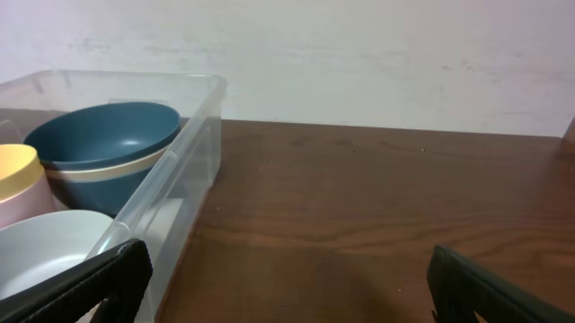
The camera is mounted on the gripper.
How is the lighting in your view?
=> Soft and fairly even
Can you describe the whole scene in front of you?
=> A brown wood-grain surface fills most of the view, with a plain pale wall behind it. On the left is a see-through bin containing rounded items in blue, yellow, pink and white. The dark fingers of your gripper show at the two lower corners, with nothing between them but the bare surface.
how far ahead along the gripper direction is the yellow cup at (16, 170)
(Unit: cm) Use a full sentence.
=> The gripper's remaining advance to be level with the yellow cup at (16, 170) is 13.8 centimeters.
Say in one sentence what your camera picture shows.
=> A clear plastic bin holding several colourful rounded dishes or cups sits on a dark brown wooden surface, with a pale wall behind it.
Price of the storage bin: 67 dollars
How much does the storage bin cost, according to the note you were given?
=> The storage bin costs 67 dollars.
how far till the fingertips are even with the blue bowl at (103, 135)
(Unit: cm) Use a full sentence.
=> The remaining forward travel before the fingers are even with the blue bowl at (103, 135) is 29.8 centimeters.
